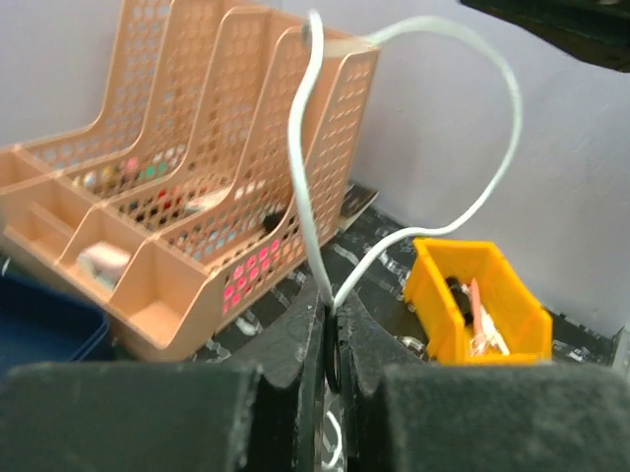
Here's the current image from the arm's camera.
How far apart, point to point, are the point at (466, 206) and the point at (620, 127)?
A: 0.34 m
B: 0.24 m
B
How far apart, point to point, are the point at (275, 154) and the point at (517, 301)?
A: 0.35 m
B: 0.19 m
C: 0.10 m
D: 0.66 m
A
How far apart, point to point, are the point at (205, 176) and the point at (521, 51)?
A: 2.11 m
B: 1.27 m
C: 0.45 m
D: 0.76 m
C
